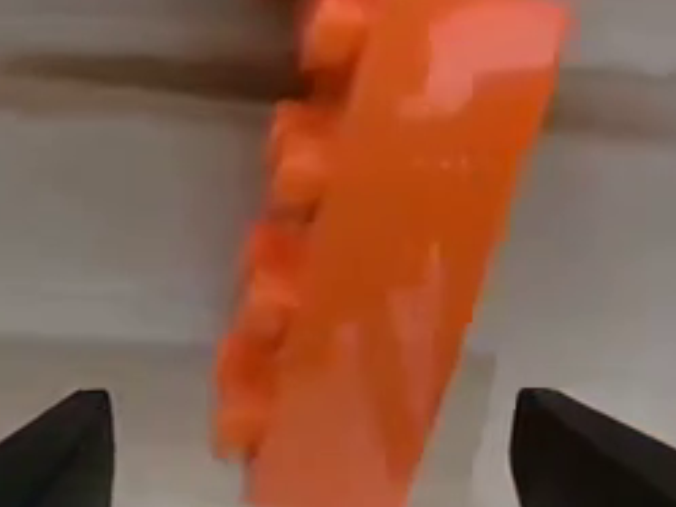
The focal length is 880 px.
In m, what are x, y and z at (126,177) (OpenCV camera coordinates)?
(-0.030, -0.011, 0.123)

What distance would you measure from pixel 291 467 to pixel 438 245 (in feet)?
0.11

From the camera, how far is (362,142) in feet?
0.30

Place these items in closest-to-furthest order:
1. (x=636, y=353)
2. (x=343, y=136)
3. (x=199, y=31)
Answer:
1. (x=343, y=136)
2. (x=199, y=31)
3. (x=636, y=353)

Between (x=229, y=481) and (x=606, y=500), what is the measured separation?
0.07 meters

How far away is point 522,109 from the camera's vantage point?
0.09 metres

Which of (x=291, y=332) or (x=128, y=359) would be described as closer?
(x=291, y=332)

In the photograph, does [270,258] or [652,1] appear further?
[652,1]

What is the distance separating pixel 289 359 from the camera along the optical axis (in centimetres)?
10.0

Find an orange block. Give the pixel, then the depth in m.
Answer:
(392, 248), 0.096 m

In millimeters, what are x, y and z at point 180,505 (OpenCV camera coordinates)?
(-27, 43, 146)

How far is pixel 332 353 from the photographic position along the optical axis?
100mm

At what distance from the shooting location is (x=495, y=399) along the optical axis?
5.63 inches

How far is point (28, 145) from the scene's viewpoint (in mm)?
120

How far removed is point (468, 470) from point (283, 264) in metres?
0.07

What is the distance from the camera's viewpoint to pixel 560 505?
96 millimetres

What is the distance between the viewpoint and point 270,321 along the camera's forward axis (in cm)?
9.9

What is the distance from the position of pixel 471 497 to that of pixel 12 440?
8.8 centimetres
